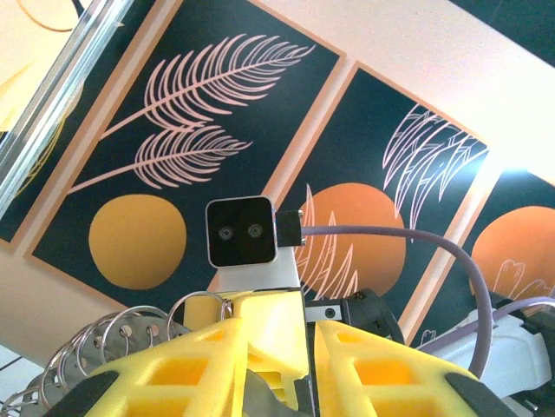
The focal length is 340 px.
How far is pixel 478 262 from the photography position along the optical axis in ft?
2.20

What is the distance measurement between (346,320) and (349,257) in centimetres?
46.6

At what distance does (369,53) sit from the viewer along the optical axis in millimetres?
659

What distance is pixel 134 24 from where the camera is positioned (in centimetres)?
63.2

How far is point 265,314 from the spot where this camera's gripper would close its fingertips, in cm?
3.0

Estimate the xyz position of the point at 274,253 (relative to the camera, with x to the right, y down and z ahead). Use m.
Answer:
(-0.001, 0.026, 0.210)

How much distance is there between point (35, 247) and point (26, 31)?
0.36m

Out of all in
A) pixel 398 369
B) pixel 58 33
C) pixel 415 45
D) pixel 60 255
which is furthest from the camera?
pixel 415 45

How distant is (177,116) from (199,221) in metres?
0.20

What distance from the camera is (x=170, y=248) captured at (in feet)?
2.08

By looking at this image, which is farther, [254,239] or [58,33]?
[58,33]

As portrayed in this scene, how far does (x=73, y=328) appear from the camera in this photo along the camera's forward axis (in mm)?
617

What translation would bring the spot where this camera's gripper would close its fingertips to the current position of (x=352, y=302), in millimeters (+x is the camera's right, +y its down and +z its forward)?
(58, 38, 174)

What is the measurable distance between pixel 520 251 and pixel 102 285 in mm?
808

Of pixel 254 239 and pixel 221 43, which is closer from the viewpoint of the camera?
pixel 254 239

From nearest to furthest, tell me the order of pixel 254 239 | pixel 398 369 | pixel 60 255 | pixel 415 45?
pixel 398 369
pixel 254 239
pixel 60 255
pixel 415 45

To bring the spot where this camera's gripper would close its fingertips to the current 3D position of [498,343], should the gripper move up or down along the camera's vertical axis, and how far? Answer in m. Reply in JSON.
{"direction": "down", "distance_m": 0.079}

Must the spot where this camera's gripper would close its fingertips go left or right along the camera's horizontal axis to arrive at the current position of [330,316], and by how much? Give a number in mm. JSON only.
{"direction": "right", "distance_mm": 31}

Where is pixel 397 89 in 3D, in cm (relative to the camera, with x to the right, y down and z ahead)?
(23.6, -23.5, 66.2)

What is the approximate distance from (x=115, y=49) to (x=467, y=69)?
677 mm

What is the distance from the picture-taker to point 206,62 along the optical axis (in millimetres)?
640

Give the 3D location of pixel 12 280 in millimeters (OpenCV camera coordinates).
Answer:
(-475, 126, 613)

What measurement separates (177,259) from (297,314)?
0.54 meters

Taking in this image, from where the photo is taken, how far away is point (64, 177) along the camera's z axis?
0.62 metres

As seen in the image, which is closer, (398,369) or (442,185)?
(398,369)

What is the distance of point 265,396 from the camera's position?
127 millimetres

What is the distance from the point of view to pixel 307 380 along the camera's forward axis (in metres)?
0.13
